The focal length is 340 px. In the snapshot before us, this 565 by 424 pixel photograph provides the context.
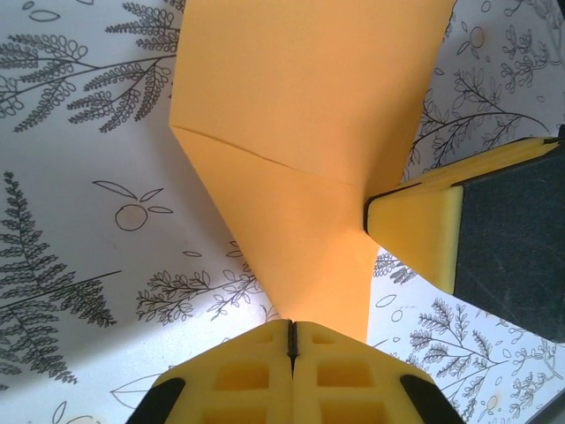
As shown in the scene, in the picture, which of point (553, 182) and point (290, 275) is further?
point (290, 275)

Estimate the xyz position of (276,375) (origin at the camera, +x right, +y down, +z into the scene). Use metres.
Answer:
(-0.002, 0.030, 0.064)

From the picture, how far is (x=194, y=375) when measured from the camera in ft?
0.21

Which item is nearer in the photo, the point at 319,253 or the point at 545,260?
the point at 545,260

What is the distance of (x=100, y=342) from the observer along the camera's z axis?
0.10m

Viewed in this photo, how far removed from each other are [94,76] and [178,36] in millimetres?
26

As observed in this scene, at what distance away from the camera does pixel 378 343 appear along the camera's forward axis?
153mm

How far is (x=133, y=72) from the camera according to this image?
0.310 feet

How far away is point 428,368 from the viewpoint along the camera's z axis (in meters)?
0.17

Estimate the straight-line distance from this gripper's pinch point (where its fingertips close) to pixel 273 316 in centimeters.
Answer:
3.4

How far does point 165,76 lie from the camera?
0.10 metres

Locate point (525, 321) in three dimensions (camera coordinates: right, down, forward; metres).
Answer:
(0.073, 0.033, 0.103)

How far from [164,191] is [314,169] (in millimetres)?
51

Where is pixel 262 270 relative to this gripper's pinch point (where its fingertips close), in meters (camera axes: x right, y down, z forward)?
(-0.010, -0.014, 0.025)

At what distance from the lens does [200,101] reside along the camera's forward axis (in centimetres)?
10.1

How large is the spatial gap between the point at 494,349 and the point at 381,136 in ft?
0.50

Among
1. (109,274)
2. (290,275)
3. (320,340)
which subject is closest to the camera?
(320,340)

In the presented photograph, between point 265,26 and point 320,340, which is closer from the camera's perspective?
point 320,340

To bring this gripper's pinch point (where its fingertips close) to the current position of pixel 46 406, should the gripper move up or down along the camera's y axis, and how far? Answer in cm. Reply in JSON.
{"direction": "down", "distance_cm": 2.1}

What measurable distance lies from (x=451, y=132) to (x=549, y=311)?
84 mm

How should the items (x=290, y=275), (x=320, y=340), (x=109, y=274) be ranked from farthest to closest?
1. (x=290, y=275)
2. (x=109, y=274)
3. (x=320, y=340)

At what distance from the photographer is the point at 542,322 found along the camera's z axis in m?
0.10

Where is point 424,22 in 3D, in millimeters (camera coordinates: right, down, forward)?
(54, -74, 133)

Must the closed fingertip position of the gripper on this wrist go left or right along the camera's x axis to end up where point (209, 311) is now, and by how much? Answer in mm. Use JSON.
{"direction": "left", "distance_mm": 27}

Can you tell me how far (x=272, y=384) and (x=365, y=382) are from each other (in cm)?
2.1

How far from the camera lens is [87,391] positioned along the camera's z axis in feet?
0.34

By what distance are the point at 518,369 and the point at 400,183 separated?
0.16 metres
